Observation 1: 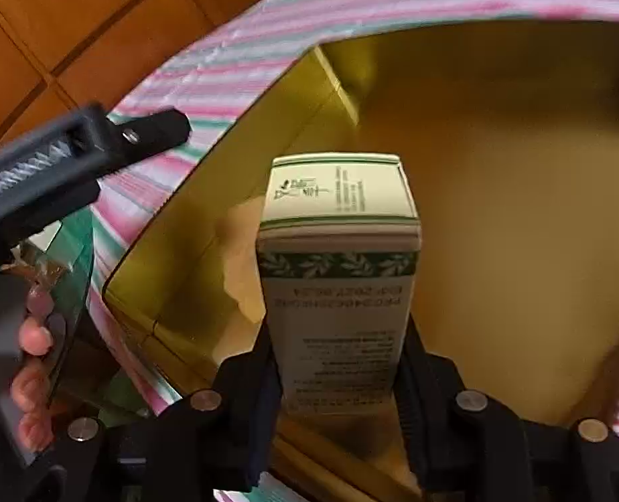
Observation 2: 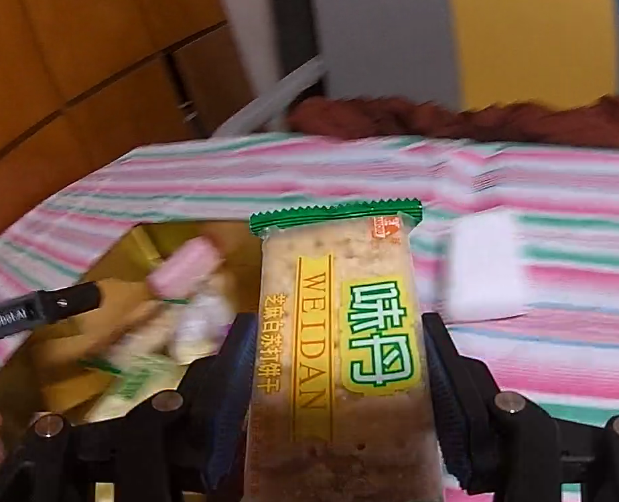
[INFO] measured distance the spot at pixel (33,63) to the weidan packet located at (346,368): 110 centimeters
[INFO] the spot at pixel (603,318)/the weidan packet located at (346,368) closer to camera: The weidan packet located at (346,368)
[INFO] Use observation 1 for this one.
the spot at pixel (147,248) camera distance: 27 centimeters
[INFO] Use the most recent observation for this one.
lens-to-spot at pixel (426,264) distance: 32 centimeters
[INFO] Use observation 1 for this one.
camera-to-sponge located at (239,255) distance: 28 centimeters
